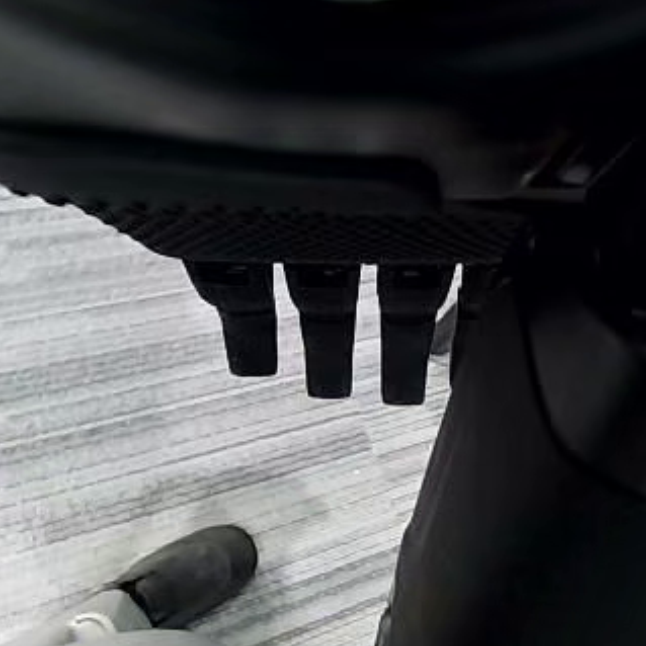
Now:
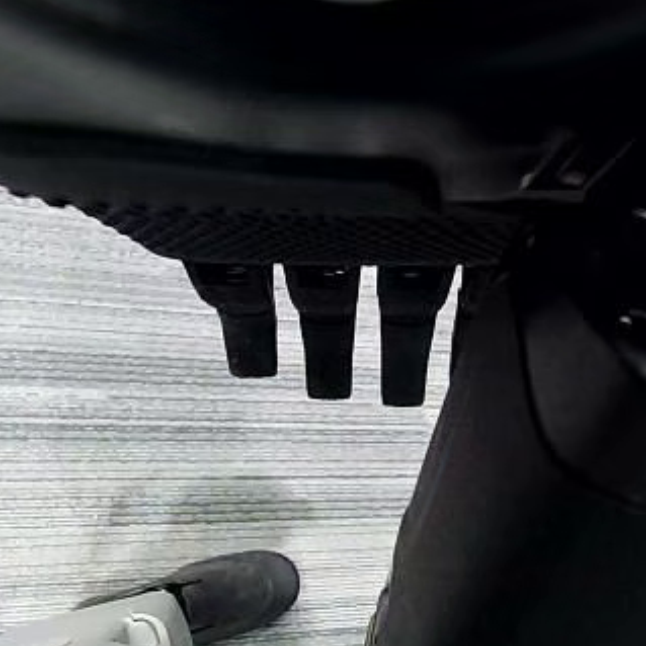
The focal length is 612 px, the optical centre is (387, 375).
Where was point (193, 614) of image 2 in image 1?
[154, 607]
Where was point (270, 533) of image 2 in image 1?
[217, 508]
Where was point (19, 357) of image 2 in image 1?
out of view
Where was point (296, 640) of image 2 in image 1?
[270, 602]
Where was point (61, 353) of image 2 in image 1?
out of view
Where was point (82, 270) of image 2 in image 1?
out of view
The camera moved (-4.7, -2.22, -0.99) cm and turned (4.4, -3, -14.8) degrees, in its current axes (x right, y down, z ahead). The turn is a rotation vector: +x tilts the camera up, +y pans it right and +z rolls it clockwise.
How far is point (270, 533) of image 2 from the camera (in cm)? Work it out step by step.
Same point in image 1: (217, 508)
Lens distortion: small
Corrected for the turn = (217, 508) rotated by (-4.4, 3, 14.8) degrees = (214, 511)
Shift in x = 214 - 270 = -56 px
Pixels from centre = 214 - 387 = -173 px
Depth = (focal length · move right - pixels from centre · move ahead) / shift = (612 · (-4.7) - (-173) · (-0.99)) / (-56) = (-2876.4 - 171.27) / (-56) = -3047.67 / (-56) = 54.4 cm
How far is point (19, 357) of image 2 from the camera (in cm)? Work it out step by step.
Same point in image 1: out of view, so can't triangulate
Estimated depth ≈ 52.5 cm
